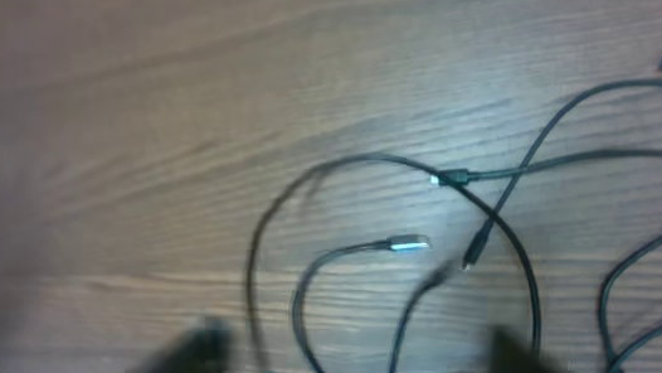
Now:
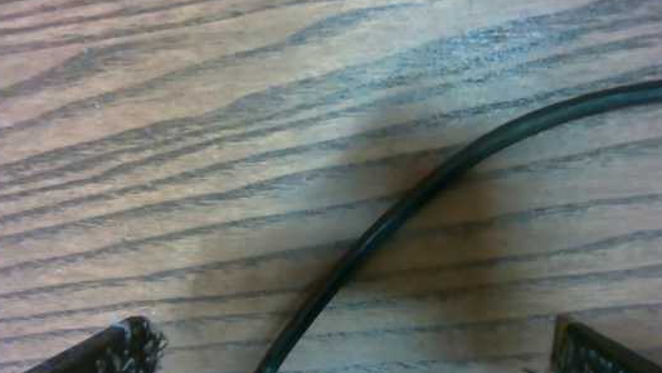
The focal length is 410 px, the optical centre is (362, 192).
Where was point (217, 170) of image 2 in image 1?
[243, 178]
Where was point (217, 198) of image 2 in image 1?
[243, 187]
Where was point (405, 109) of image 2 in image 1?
[296, 159]
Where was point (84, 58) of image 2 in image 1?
[205, 144]
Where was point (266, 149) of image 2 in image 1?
[258, 171]
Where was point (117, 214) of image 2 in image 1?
[213, 193]
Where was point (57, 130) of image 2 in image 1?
[196, 166]
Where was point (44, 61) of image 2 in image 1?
[193, 145]
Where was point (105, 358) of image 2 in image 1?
on the gripper
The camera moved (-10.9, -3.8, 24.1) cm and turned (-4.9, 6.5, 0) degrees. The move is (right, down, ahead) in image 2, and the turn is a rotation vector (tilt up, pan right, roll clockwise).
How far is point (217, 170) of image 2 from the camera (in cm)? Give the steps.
In image 1: (243, 178)
Lens distortion: small
With the camera's turn undone = (243, 178) rotated by (4.9, -6.5, 0) degrees = (190, 141)
Shift in y = 141 − 170 = -29 px
Pixels from centre = 141 − 192 = -51 px
Depth = (focal length × move down − pixels from centre × move ahead) ÷ shift = (410 × (-3.8) − (-51) × 24.1) ÷ (-29) = (-1558 − (-1229.1)) ÷ (-29) = -328.9 ÷ (-29) = 11.3 cm
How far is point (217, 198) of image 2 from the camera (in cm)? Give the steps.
In image 1: (243, 187)
Lens distortion: small
With the camera's turn undone = (243, 187) rotated by (4.9, -6.5, 0) degrees = (190, 151)
Shift in y = 151 − 198 = -47 px
Pixels from centre = 151 − 192 = -41 px
Depth = (focal length × move down − pixels from centre × move ahead) ÷ shift = (410 × (-3.8) − (-41) × 24.1) ÷ (-47) = (-1558 − (-988.1)) ÷ (-47) = -569.9 ÷ (-47) = 12.1 cm
